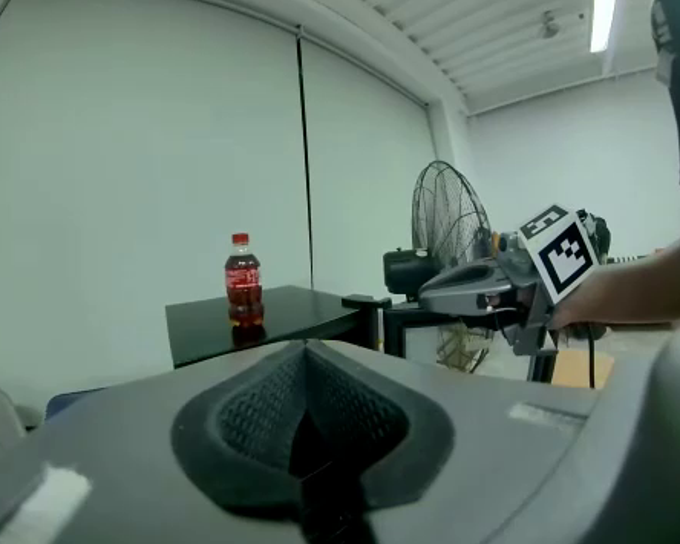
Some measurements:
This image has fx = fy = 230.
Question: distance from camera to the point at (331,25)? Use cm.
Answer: around 98.4 centimetres

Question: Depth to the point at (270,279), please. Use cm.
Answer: around 107.7 centimetres

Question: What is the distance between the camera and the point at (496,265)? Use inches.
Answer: around 10.0 inches

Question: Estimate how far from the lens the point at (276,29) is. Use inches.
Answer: around 35.1 inches

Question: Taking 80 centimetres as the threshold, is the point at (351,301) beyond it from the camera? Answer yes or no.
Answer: no

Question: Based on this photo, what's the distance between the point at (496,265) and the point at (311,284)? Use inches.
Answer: around 41.6 inches

